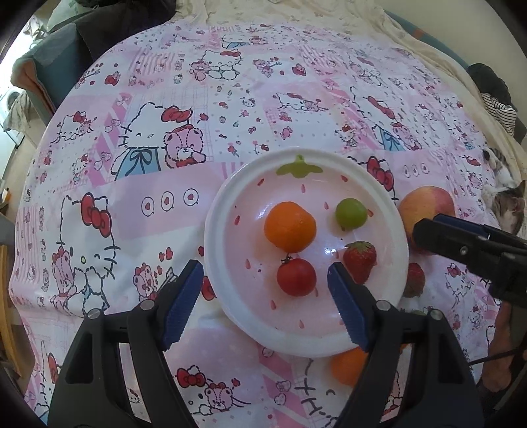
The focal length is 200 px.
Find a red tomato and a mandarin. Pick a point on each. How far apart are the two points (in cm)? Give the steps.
Red tomato: at (295, 275), depth ≈ 15.1 cm
Mandarin: at (290, 227), depth ≈ 15.5 cm
Offset in the image plane ≈ 3.8 cm
Depth offset = 15.5 − 15.1 = 0.4 cm
Distance = √(offset in the image plane² + depth offset²) = √(3.8² + 0.4²) = 3.8 cm
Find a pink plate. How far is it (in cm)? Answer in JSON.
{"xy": [242, 262], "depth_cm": 16.9}
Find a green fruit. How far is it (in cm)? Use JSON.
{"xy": [350, 213], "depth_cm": 18.4}
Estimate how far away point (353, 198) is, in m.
0.21
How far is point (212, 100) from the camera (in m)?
0.23
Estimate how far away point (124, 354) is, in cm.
10.7
